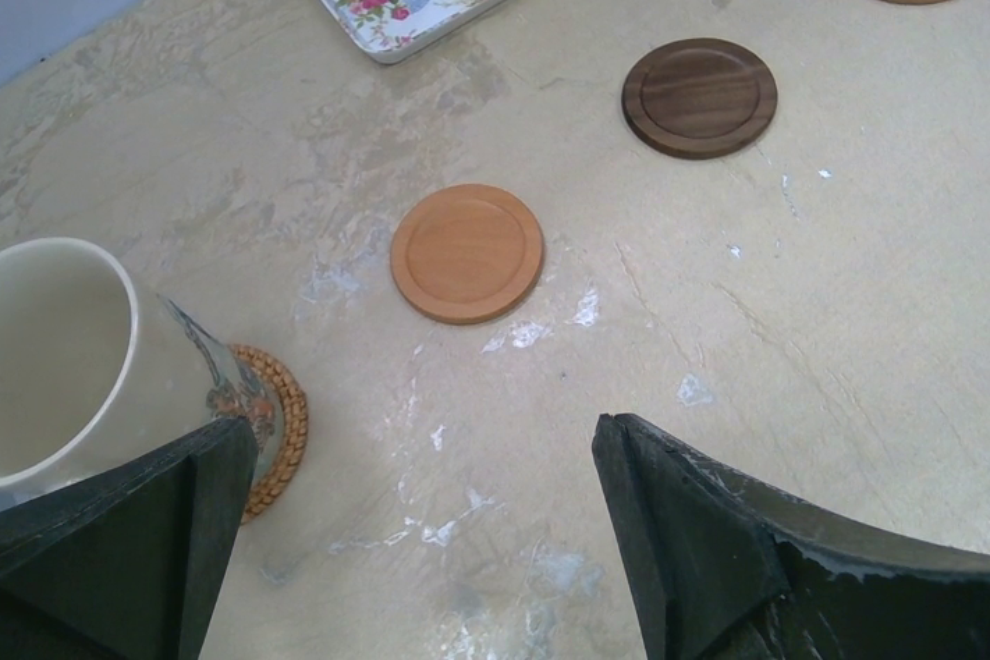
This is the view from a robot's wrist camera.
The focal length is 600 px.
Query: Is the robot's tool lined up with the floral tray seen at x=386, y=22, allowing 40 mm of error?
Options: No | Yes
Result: No
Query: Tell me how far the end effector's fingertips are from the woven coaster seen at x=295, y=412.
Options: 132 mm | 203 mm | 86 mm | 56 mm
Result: 203 mm
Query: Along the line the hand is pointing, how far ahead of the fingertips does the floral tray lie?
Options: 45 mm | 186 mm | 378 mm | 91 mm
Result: 378 mm
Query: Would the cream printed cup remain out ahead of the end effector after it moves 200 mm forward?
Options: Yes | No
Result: No
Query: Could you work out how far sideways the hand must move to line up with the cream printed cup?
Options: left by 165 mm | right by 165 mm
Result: left by 165 mm
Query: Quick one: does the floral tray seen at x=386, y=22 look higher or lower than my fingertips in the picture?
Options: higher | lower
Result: higher
